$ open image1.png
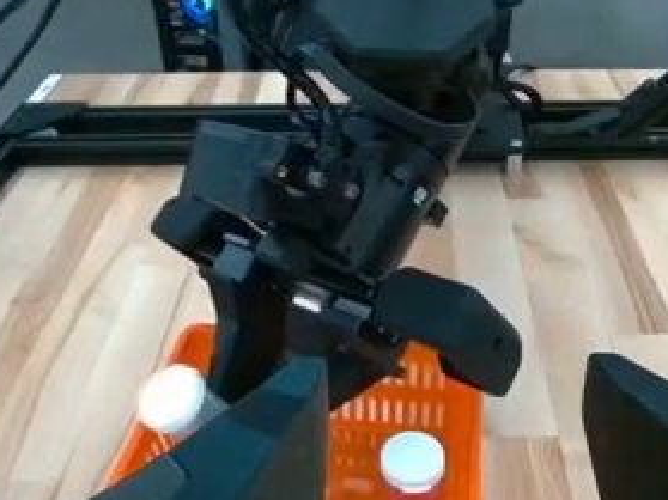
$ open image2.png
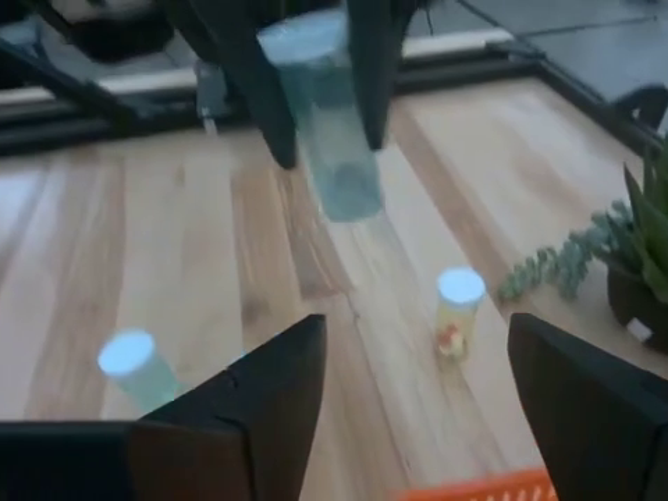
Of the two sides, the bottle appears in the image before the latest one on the left.
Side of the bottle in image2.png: right.
